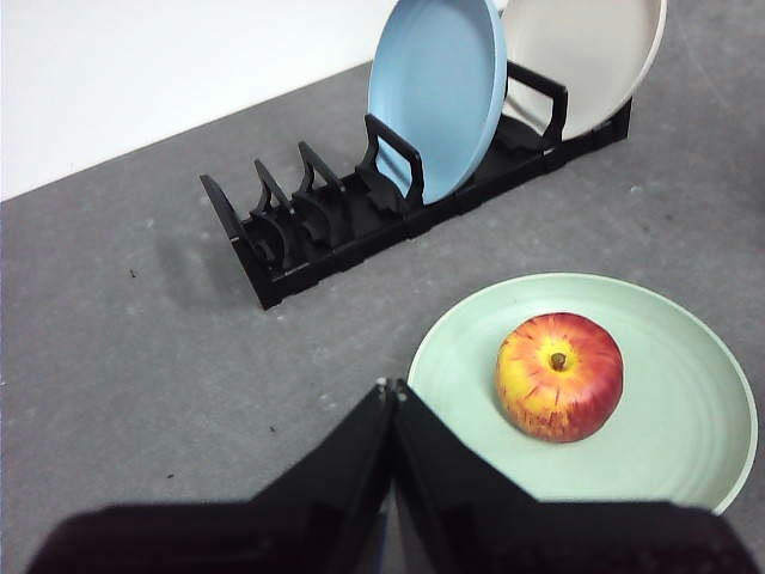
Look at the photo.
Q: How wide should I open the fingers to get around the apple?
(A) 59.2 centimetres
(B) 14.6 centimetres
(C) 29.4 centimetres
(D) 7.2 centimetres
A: (D)
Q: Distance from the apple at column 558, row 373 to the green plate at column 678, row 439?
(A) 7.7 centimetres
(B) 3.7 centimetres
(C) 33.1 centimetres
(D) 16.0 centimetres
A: (A)
